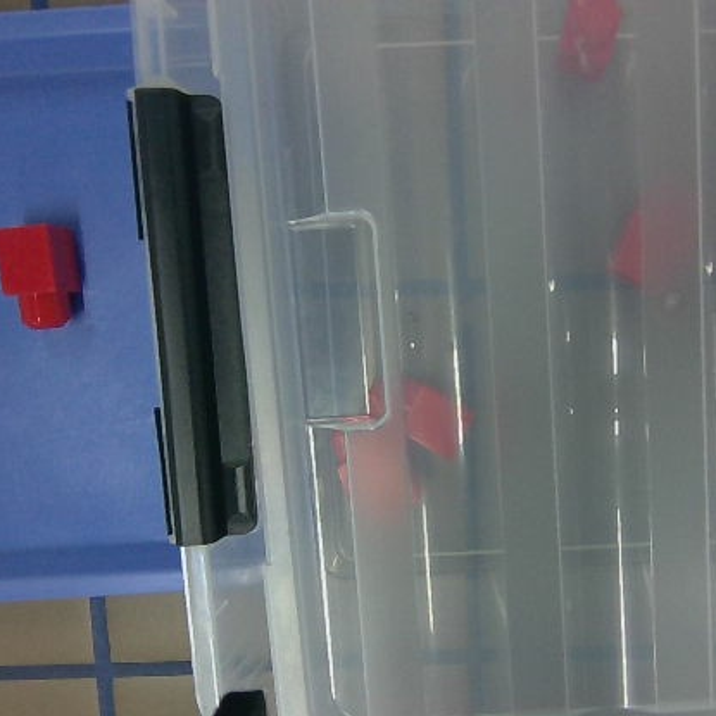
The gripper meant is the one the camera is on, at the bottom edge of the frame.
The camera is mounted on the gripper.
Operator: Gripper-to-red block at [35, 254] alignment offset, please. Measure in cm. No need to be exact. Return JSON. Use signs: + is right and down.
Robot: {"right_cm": -25, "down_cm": -12}
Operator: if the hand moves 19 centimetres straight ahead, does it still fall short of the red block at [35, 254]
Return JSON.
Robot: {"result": true}
